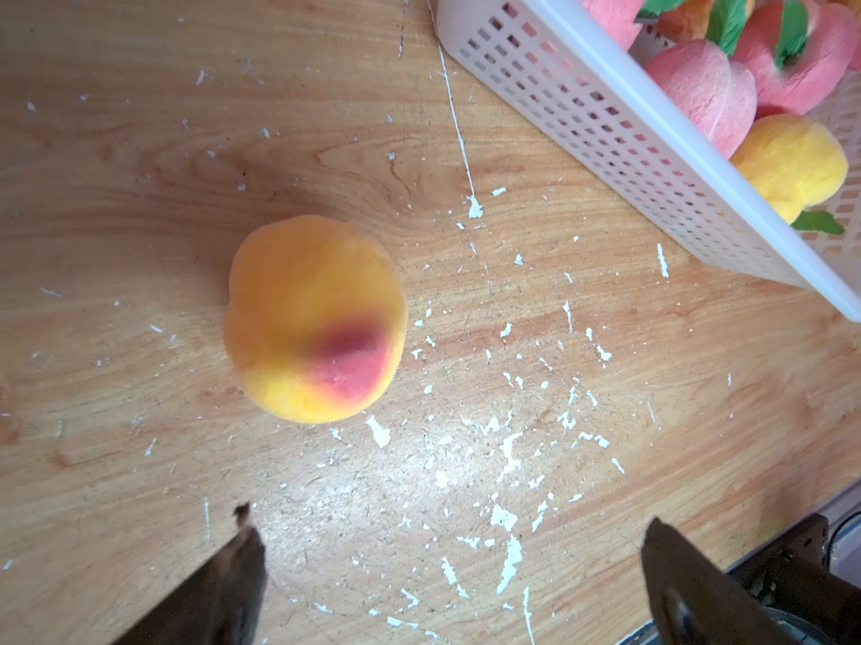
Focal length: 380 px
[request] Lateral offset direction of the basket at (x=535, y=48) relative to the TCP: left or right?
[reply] right
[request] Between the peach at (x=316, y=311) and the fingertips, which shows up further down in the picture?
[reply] the fingertips
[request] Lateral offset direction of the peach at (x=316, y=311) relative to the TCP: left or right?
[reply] left
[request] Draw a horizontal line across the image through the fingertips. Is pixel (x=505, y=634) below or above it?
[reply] below
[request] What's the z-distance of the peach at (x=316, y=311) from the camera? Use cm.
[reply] 13.2
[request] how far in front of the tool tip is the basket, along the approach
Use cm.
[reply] 13.8
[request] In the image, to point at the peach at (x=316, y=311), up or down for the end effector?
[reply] up
